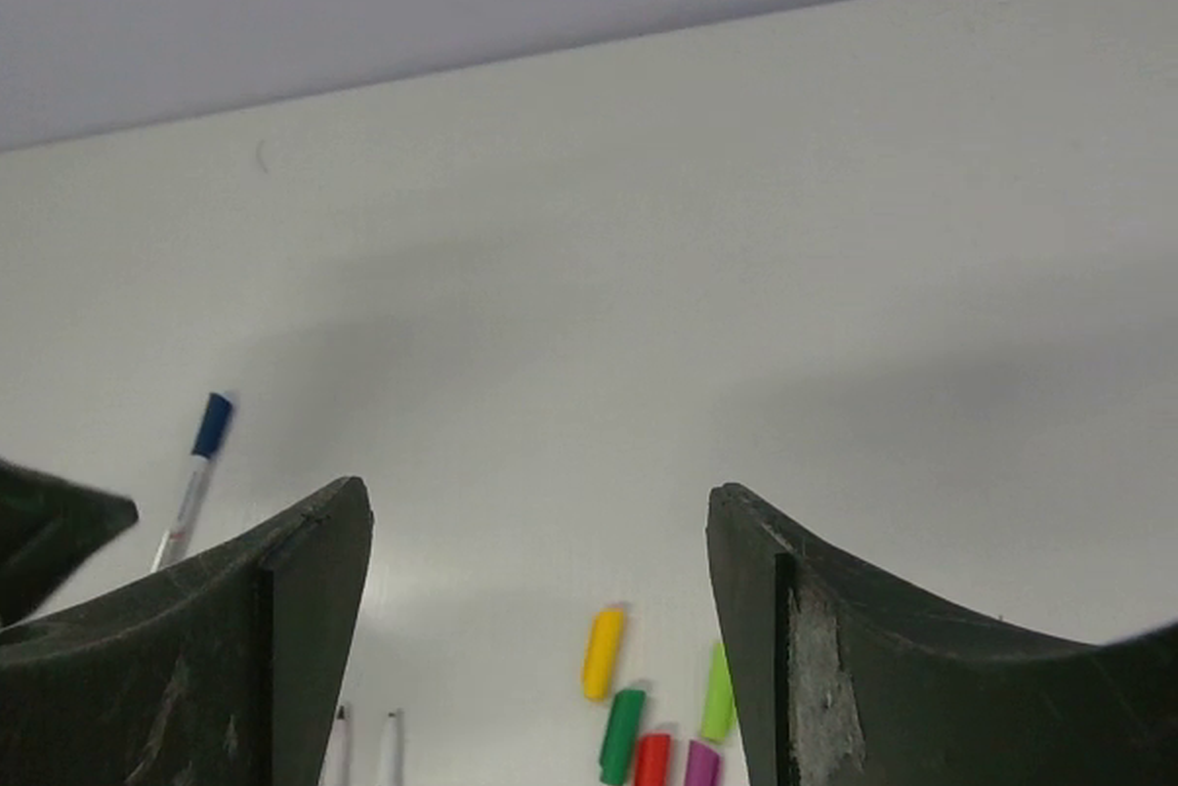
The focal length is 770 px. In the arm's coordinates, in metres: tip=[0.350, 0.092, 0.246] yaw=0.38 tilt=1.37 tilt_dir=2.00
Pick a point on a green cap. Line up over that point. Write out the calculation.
Green cap: pixel (628, 702)
Where the gripper would land: (675, 672)
Gap right in the picture ≈ -0.022 m
Gap up in the picture ≈ -0.014 m
Picture right, in the arm's axes = (cos(yaw), sin(yaw)) = (cos(0.38), sin(0.38)) = (0.929, 0.371)
Picture up, in the arm's axes = (-sin(yaw), cos(yaw)) = (-0.371, 0.929)
Move = gap right × picture right + gap up × picture up = -0.022 × (0.929, 0.371) + (-0.014) × (-0.371, 0.929) = (-0.015, -0.021) m
New position = tip + move = (0.350, 0.092) + (-0.015, -0.021) = (0.335, 0.071) m
Distance to move = √((-0.015)² + (-0.021)²) = 0.026 m
Lined up already (within 0.02 m)? 0.026 ≥ 0.02, so no
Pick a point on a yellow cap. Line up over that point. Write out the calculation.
Yellow cap: pixel (606, 628)
Where the gripper would land: (675, 672)
Gap right in the picture ≈ -0.030 m
Gap up in the picture ≈ 0.019 m
Picture right, in the arm's axes = (cos(yaw), sin(yaw)) = (cos(0.38), sin(0.38)) = (0.929, 0.371)
Picture up, in the arm's axes = (-sin(yaw), cos(yaw)) = (-0.371, 0.929)
Move = gap right × picture right + gap up × picture up = -0.030 × (0.929, 0.371) + 0.019 × (-0.371, 0.929) = (-0.035, 0.007) m
New position = tip + move = (0.350, 0.092) + (-0.035, 0.007) = (0.315, 0.099) m
Distance to move = √((-0.035)² + 0.007²) = 0.036 m
Lined up already (within 0.02 m)? 0.036 ≥ 0.02, so no
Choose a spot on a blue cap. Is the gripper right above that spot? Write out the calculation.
Blue cap: pixel (215, 417)
Where the gripper would land: (675, 672)
Gap right in the picture ≈ -0.267 m
Gap up in the picture ≈ 0.153 m
Picture right, in the arm's axes = (cos(yaw), sin(yaw)) = (cos(0.38), sin(0.38)) = (0.929, 0.371)
Picture up, in the arm's axes = (-sin(yaw), cos(yaw)) = (-0.371, 0.929)
Move = gap right × picture right + gap up × picture up = -0.267 × (0.929, 0.371) + 0.153 × (-0.371, 0.929) = (-0.305, 0.043) m
New position = tip + move = (0.350, 0.092) + (-0.305, 0.043) = (0.045, 0.135) m
Distance to move = √((-0.305)² + 0.043²) = 0.308 m
Lined up (within 0.02 m)? 0.308 ≥ 0.02, so no
